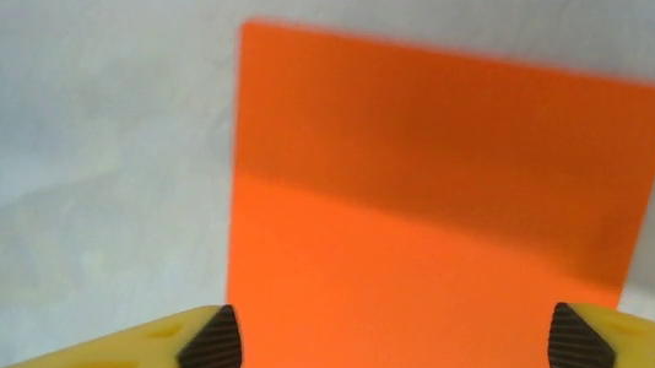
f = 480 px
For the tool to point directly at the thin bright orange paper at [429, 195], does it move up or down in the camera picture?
up
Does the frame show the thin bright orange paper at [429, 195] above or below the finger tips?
above
